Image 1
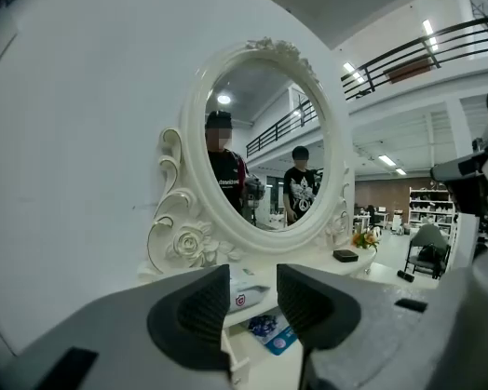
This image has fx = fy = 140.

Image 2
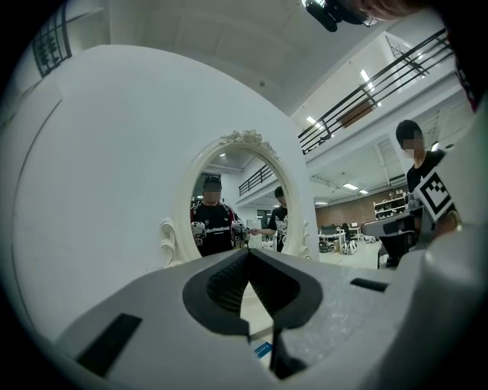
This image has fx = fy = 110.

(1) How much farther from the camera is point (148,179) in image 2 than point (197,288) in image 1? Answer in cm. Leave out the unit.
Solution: 24.3
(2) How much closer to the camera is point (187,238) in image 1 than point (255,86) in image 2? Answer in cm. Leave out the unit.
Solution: 267.6
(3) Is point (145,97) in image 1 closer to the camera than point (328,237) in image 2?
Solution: yes
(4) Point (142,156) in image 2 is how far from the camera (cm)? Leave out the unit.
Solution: 30.5
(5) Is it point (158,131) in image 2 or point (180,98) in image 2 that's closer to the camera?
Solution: point (158,131) in image 2
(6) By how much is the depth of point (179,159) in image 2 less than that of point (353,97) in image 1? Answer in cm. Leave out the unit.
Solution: 170.5
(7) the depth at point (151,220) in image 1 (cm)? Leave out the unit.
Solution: 25.0
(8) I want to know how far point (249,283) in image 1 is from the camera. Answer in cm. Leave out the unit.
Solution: 21.6
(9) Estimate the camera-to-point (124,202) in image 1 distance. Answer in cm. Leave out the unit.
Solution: 23.2
